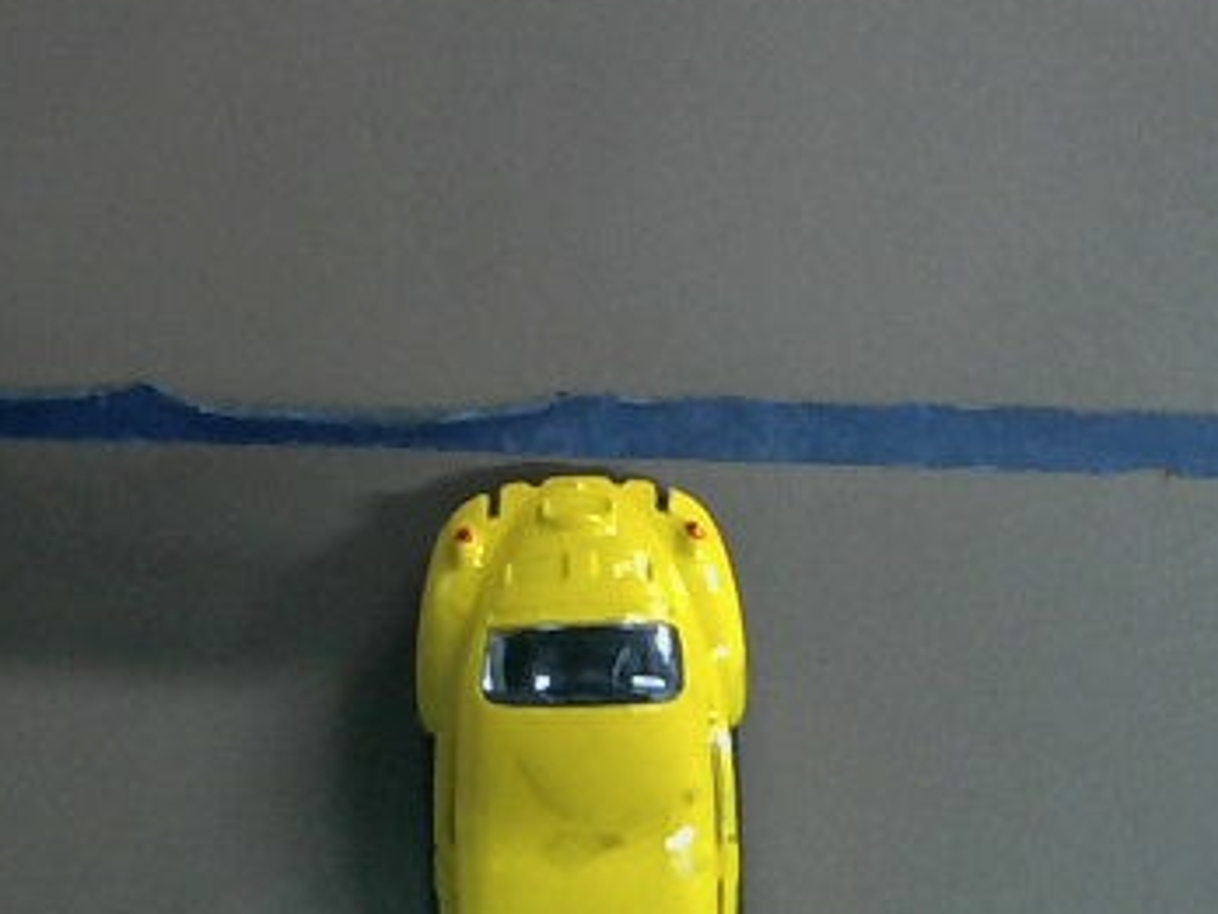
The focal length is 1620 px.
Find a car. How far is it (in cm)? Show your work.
Location: (582, 646)
Opposite edges: (433, 776), (738, 770)
Size in the image = sqrt((738 - 433)**2 + (776 - 770)**2) = 305 px
Actual size ~ 4.1 cm
Depth = focal length * actual size / size in the image = 1620 * 4.1 / 305 = 21.8 cm
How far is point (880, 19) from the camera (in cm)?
24.8
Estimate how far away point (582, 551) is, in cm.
22.4
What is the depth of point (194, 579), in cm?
24.8
